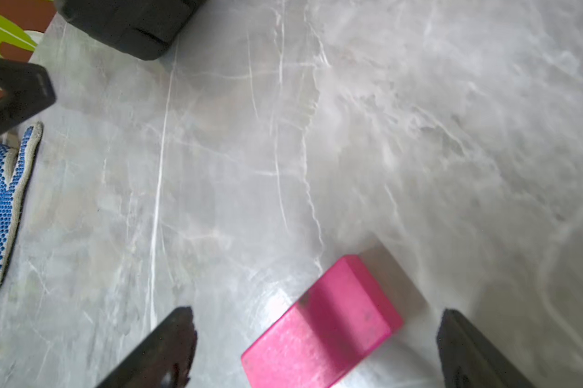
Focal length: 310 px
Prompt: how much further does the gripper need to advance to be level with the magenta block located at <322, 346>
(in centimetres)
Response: 0.8 cm.

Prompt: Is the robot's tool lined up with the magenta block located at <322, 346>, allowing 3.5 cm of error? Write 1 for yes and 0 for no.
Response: 1

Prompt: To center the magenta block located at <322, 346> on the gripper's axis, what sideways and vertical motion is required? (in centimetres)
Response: Right by 0.2 cm, down by 2.1 cm.

